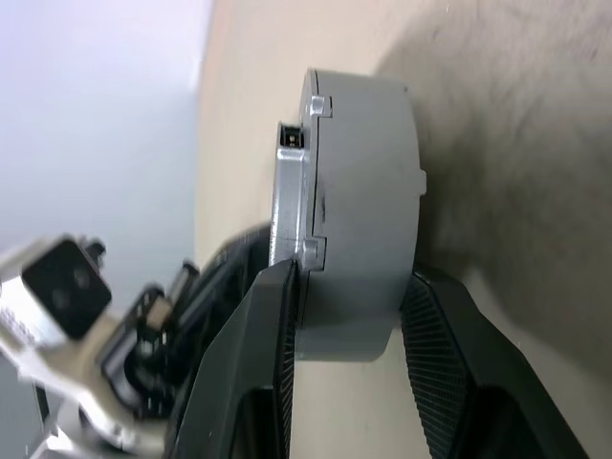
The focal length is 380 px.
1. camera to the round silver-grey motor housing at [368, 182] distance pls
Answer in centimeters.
Its depth is about 8.3 centimeters.
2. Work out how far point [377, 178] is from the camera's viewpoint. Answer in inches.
Around 3.3 inches.
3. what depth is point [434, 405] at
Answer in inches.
Close to 2.8 inches.
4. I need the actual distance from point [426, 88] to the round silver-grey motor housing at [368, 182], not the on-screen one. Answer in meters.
I get 0.059 meters.
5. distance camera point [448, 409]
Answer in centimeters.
Around 6.6 centimeters.
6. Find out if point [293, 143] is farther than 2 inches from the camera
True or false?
true
